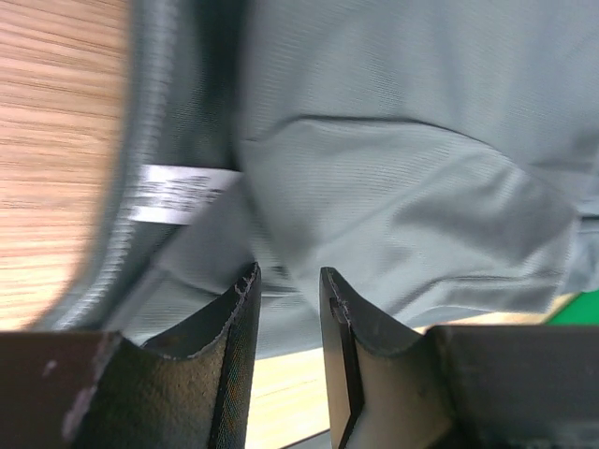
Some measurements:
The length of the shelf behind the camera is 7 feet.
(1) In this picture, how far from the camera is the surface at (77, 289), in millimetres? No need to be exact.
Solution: 127 mm
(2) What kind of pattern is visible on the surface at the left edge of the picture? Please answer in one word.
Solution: Woodgrain
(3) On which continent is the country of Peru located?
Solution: Peru is located in South America.
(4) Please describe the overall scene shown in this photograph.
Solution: A piece of dark grey-green fabric lies loosely folded on a light wooden surface, with a small pale label visible on it. Two dark gripper fingers extend into view from the bottom of the picture, and a patch of bright green appears at the right edge.
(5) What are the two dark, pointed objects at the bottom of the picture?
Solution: They are the fingers of a gripper.
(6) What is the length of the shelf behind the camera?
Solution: The shelf behind the camera is 7 feet long.
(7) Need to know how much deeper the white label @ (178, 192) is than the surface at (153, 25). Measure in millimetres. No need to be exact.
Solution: 33 mm
